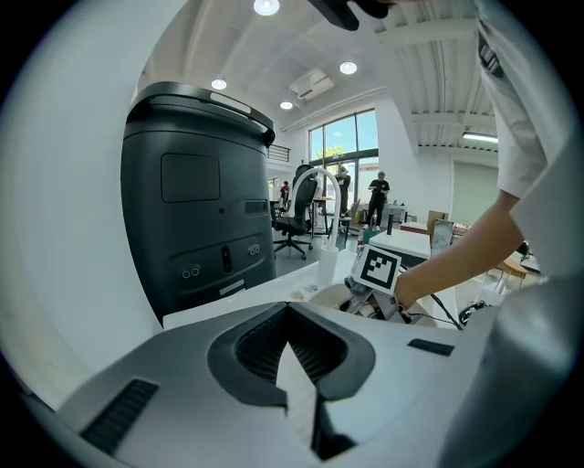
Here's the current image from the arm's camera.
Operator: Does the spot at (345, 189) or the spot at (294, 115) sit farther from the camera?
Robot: spot at (294, 115)
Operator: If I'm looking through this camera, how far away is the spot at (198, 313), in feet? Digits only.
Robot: 0.8
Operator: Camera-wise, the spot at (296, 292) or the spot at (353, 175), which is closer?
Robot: spot at (296, 292)
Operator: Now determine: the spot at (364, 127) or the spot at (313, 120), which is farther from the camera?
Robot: spot at (313, 120)
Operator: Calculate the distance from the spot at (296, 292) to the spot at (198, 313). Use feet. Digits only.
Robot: 0.8
